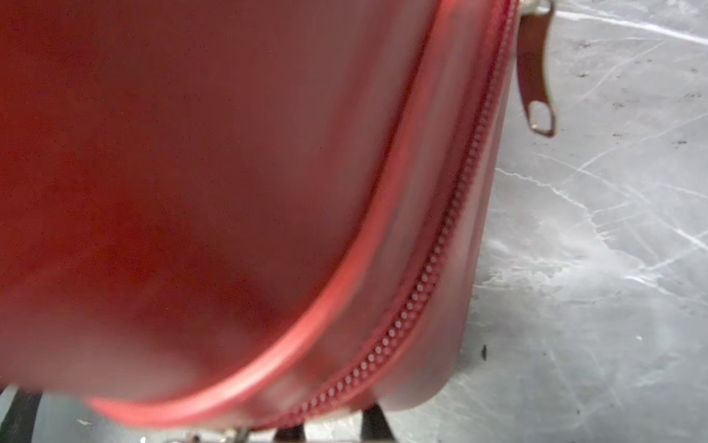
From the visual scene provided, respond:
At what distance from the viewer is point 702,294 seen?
155 millimetres

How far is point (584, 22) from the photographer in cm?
23.1

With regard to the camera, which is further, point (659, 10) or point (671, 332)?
point (659, 10)

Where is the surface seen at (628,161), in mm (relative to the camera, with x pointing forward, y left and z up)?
(187, -138, 29)

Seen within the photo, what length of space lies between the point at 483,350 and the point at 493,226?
62mm

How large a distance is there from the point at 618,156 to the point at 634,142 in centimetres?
1.1

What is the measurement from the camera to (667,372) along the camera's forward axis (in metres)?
0.148

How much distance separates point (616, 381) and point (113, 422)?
294 mm

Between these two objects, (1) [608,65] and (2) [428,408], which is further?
(1) [608,65]

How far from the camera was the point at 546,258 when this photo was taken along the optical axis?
181 millimetres

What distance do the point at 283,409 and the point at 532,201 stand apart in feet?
0.577

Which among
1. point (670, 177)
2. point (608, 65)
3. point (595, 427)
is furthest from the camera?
point (608, 65)

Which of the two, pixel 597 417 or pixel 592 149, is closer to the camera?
pixel 597 417

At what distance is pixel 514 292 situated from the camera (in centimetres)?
17.9

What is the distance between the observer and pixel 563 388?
15.7 centimetres

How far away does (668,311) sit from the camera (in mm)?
156

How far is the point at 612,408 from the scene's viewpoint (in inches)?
5.87

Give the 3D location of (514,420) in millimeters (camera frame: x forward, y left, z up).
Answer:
(158, -69, -81)

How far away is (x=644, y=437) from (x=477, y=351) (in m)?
0.063

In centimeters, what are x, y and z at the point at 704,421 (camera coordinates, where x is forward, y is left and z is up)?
(13.9, -12.9, -7.0)

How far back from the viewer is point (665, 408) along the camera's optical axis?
5.66 inches

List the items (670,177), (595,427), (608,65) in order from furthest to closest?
1. (608,65)
2. (670,177)
3. (595,427)
